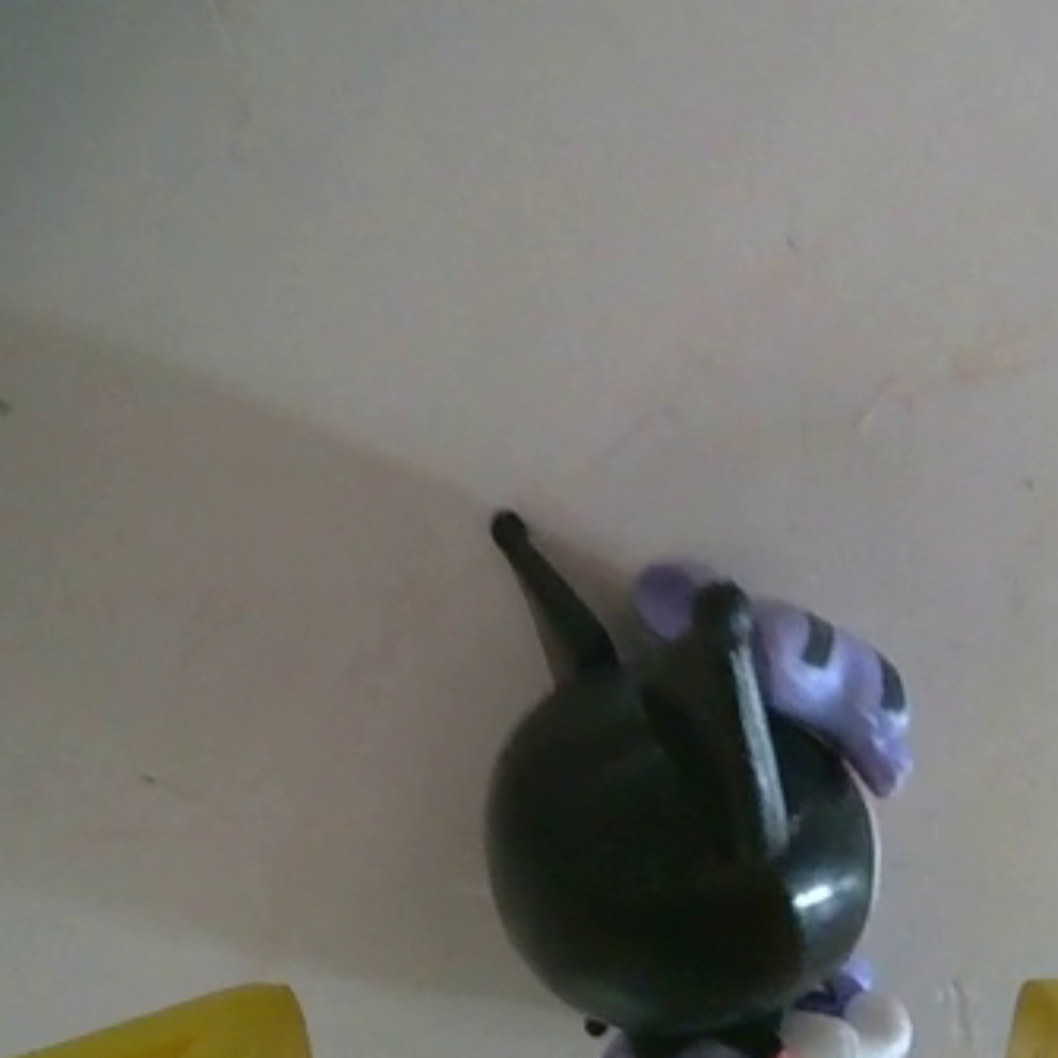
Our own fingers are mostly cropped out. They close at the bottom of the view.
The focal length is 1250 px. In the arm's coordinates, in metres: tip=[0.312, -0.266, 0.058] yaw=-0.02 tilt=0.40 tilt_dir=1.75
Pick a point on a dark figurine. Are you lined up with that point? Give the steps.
Dark figurine: pixel (680, 822)
Where the gripper would land: (664, 1007)
Error right in the picture ≈ 0.002 m
Error up in the picture ≈ 0.016 m
Picture right, in the arm's axes = (cos(yaw), sin(yaw)) = (cos(-0.02), sin(-0.02)) = (1.000, -0.020)
Picture up, in the arm's axes = (-sin(yaw), cos(yaw)) = (0.020, 1.000)
Move = error right · picture right + error up · picture up = 0.002 · (1.000, -0.020) + 0.016 · (0.020, 1.000) = (0.002, 0.016) m
Target = tip + move = (0.312, -0.266) + (0.002, 0.016) = (0.314, -0.250) m
Length of the move = √(0.002² + 0.016²) = 0.016 m
Lined up (within 0.02 m)? 0.016 < 0.02, so yes
